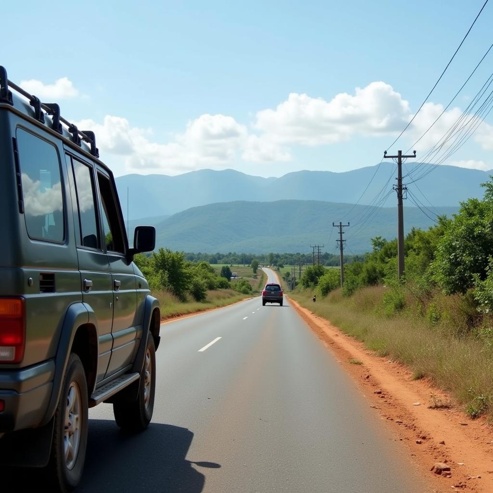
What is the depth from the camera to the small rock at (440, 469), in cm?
568.8
